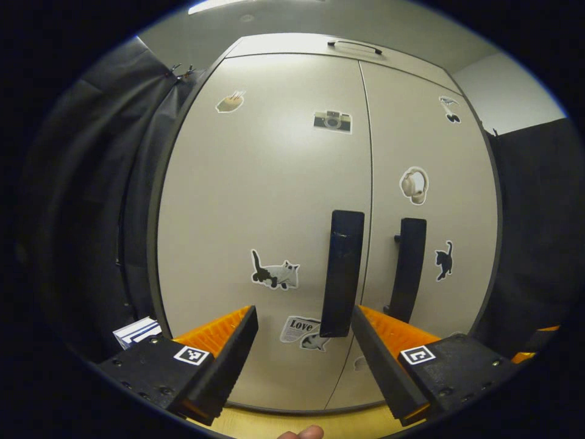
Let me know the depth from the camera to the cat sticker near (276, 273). 18.4 cm
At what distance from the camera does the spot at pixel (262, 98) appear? 20.4 cm
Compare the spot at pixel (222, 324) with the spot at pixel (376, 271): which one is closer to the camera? the spot at pixel (222, 324)
